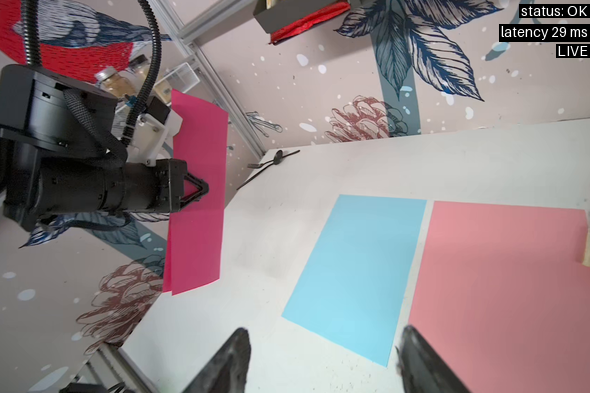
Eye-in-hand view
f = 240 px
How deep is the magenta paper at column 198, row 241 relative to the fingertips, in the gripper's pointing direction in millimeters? 251 mm
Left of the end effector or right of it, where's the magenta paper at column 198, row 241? left
